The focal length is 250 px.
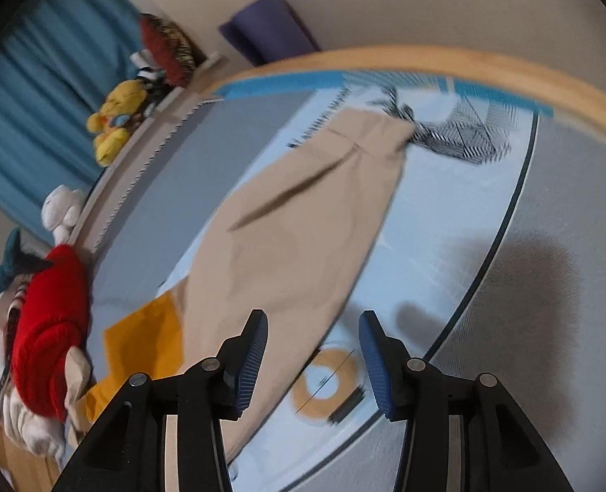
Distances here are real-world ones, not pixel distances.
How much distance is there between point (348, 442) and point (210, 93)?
0.99 metres

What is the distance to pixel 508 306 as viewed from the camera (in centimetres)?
11.7

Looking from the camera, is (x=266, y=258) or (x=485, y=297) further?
(x=266, y=258)

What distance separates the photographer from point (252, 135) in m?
0.40

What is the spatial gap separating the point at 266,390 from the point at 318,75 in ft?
1.34

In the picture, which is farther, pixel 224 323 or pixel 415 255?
pixel 224 323

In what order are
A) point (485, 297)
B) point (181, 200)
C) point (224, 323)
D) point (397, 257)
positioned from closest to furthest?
point (485, 297), point (397, 257), point (224, 323), point (181, 200)

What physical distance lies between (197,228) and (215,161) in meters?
0.16

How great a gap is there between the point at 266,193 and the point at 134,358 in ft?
0.79

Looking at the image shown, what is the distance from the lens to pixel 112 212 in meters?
0.83

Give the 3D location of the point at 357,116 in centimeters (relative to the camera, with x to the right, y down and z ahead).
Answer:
(6.0, -14.5, 25.3)

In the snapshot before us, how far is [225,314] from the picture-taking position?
0.714ft

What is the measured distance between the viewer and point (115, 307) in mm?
428

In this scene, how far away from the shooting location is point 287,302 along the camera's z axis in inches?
7.72

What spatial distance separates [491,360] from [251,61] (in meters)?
0.95

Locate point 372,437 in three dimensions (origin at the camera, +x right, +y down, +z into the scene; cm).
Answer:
(4.3, 12.2, 12.3)

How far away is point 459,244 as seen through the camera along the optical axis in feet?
0.51

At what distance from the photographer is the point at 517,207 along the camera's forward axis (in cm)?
13.5

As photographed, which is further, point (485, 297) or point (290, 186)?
point (290, 186)

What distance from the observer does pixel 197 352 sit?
22.5 centimetres

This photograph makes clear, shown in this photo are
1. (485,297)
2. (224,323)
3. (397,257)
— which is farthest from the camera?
(224,323)

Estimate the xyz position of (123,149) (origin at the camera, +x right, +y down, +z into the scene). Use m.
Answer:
(-0.700, -0.376, 0.752)

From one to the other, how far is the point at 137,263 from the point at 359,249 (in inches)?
18.24
